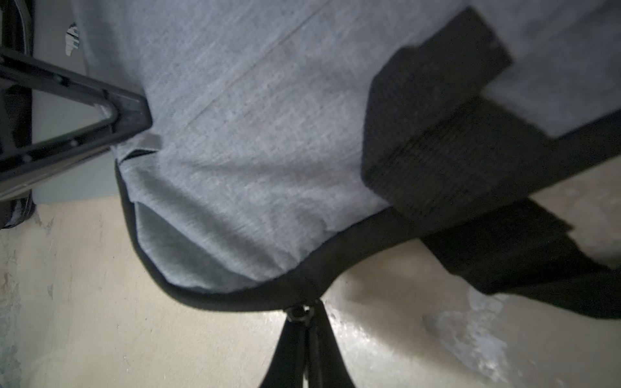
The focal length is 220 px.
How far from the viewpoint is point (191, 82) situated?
0.097 metres

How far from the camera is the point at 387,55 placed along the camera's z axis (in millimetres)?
65

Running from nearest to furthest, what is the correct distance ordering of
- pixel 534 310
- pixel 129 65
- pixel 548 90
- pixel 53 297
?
1. pixel 548 90
2. pixel 534 310
3. pixel 129 65
4. pixel 53 297

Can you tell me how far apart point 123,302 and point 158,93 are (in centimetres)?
19.6

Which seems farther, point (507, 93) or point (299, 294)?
point (299, 294)

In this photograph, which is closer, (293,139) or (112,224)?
(293,139)

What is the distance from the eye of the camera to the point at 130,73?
4.46 inches

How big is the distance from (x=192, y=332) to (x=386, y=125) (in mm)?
190

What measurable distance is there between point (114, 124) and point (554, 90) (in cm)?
17.2

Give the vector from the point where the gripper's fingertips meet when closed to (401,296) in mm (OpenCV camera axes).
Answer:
(46, -3, 13)

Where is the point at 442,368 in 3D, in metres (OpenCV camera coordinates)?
(0.063, 0.075, 0.100)

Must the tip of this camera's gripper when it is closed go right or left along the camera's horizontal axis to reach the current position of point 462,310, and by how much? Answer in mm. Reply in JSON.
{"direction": "right", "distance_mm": 69}

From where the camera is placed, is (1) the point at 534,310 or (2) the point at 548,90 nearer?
(2) the point at 548,90

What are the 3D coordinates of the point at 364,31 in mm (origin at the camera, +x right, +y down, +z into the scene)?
(18, -46, 66)

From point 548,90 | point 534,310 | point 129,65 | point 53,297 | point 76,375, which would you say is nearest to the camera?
point 548,90

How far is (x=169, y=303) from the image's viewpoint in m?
0.177

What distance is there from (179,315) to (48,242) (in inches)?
9.62

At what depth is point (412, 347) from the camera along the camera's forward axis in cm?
10.5

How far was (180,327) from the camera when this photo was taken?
17.1cm

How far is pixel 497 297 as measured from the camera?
0.304 feet

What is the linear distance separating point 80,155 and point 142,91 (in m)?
0.040

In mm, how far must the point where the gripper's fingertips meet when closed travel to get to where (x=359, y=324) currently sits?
37

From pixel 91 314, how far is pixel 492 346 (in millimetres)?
337

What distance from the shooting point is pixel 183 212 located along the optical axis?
0.100 metres

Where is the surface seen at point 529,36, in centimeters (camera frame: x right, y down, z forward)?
(6.4, -4.1, 6.2)

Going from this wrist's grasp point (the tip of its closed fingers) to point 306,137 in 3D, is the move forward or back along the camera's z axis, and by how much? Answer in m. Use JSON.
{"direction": "back", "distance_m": 0.021}

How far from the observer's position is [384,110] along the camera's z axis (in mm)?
65
